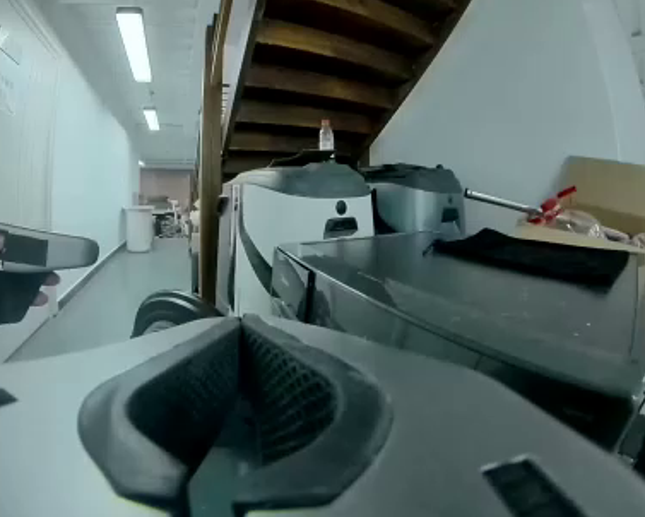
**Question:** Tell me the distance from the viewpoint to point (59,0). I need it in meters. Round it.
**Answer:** It's roughly 0.55m from the lens.

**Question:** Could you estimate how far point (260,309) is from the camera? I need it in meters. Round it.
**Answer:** Estimated at 0.94m.

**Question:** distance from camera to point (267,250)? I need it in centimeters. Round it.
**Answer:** Around 91cm.

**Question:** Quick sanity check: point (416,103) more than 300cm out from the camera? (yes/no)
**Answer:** no

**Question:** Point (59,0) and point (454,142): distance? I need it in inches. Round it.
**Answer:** 115in

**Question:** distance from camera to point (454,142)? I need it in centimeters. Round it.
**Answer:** Estimated at 154cm.

